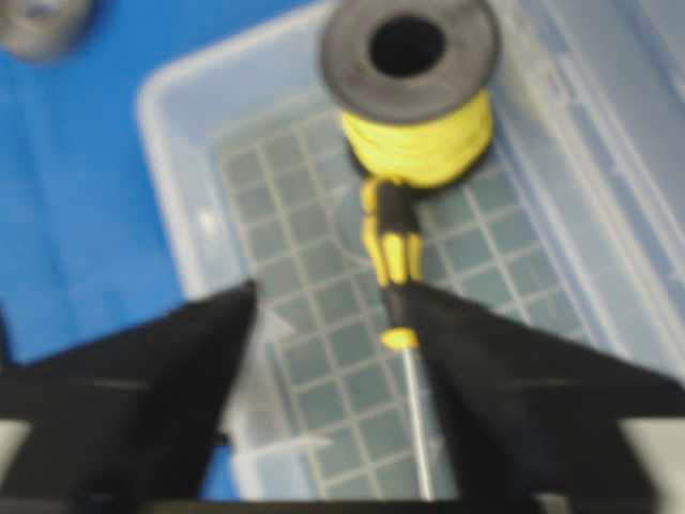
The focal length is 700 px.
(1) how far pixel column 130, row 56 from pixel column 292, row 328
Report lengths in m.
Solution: 0.217 meters.
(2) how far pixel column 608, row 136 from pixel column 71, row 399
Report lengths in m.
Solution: 0.325 meters.
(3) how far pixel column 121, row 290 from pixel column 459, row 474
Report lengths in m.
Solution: 0.330 meters.
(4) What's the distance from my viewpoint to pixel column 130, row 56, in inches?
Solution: 17.8 inches.
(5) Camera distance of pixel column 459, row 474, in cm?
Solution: 12.0 centimeters.
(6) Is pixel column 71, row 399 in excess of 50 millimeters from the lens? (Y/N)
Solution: Y.
